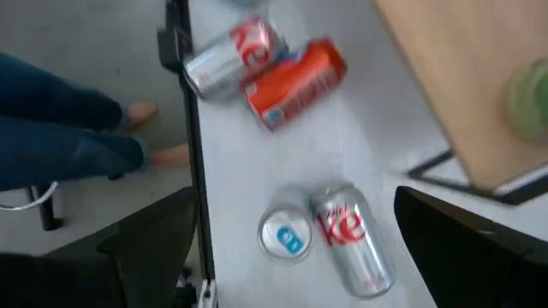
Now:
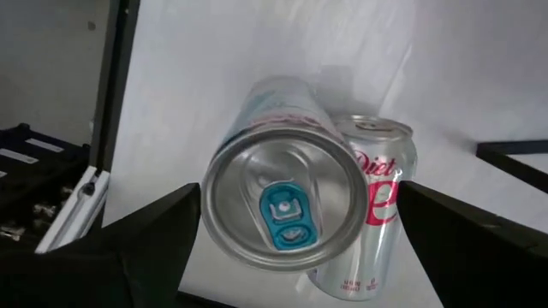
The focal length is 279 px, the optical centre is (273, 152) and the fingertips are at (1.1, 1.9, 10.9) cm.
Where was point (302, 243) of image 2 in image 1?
[298, 248]
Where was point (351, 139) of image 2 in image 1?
[322, 202]
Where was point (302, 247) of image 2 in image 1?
[299, 251]
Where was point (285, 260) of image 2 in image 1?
[296, 259]
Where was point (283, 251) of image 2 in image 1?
[294, 255]
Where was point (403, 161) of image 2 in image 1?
[355, 201]
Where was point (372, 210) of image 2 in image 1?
[351, 233]
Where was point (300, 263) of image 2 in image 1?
[301, 258]
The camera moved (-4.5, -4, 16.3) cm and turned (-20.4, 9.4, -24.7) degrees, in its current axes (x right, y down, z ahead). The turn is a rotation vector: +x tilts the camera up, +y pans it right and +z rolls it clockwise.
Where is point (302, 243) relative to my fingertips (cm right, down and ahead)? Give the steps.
Same point in image 1: (298, 248)
Lens distortion: small
Corrected for the turn = (298, 248) rotated by (20.4, -9.4, 24.7) degrees = (233, 140)
Parallax in y = 140 - 243 = -103 px
Pixels from centre = 140 - 152 = -12 px
Depth = (focal length * move down - pixels from centre * move ahead) / parallax = (279 * (-4) - (-12) * 16.3) / (-103) = (-1116 - (-195.6)) / (-103) = -920.4 / (-103) = 8.9 cm
Right of the camera = (x - centre x) * depth / focal length = (302 - 273) * 8.9 / 279 = 0.9 cm
Down from the camera = (y - centre y) * depth / focal length = (243 - 152) * 8.9 / 279 = 2.9 cm
Offset = (right, down, depth) - fingertips = (0.9, 2.9, 8.9) - (1.1, 1.9, 10.9) = (-0.2, 1.0, -2.0) cm
Between the fingers? yes
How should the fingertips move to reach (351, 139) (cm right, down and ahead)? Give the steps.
Same point in image 1: (322, 202)
Lens distortion: small
Corrected for the turn = (322, 202) rotated by (20.4, -9.4, 24.7) degrees = (273, 110)
Parallax in x = 273 - 351 = -78 px
Pixels from centre = 273 - 273 = 0 px
Depth = (focal length * move right - pixels from centre * move ahead) / parallax = (279 * (-4.5) - 0 * 16.3) / (-78) = (-1255.5 - 0) / (-78) = -1255.5 / (-78) = 16.1 cm
Right of the camera = (x - centre x) * depth / focal length = (351 - 273) * 16.1 / 279 = 4.5 cm
Down from the camera = (y - centre y) * depth / focal length = (139 - 152) * 16.1 / 279 = -0.8 cm
Offset = (right, down, depth) - fingertips = (4.5, -0.8, 16.1) - (1.1, 1.9, 10.9) = (3.4, -2.7, 5.2) cm
Between the fingers? no
